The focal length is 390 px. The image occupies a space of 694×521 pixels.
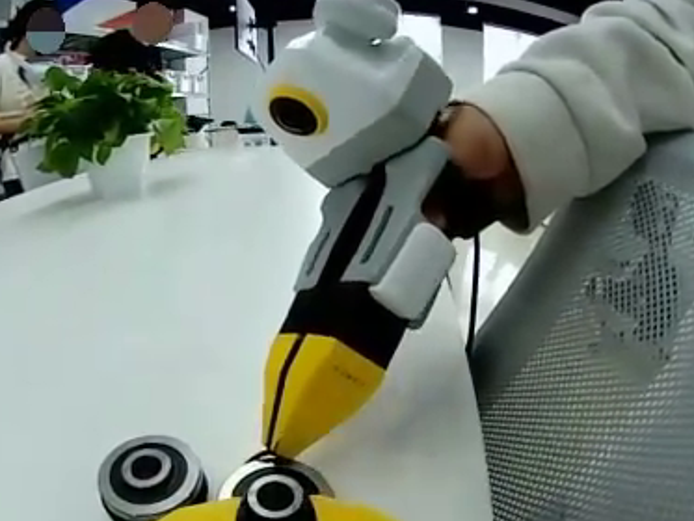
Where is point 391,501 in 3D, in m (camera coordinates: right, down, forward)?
(0.021, 0.096, 0.137)

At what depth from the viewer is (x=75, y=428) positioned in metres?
0.15

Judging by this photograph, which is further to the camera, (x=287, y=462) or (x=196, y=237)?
(x=196, y=237)

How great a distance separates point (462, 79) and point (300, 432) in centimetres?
568.7

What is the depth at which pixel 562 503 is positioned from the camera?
128mm

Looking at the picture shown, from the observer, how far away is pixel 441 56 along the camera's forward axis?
479.7 cm

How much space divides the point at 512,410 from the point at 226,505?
0.17 metres

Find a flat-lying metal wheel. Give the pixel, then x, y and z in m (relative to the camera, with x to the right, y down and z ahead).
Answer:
(274, 497), at (-0.024, 0.082, 0.117)

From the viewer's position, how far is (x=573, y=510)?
0.12m

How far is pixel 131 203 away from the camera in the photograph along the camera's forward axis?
0.63 meters

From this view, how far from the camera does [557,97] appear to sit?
187 millimetres

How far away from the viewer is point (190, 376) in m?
0.20

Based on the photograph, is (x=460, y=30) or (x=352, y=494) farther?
(x=460, y=30)

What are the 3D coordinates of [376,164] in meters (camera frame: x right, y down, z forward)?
(0.014, -0.042, 0.169)

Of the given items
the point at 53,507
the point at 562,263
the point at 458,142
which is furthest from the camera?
the point at 562,263

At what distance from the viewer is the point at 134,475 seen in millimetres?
113

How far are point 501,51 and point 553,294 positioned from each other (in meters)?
5.72

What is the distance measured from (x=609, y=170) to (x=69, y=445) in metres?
0.33
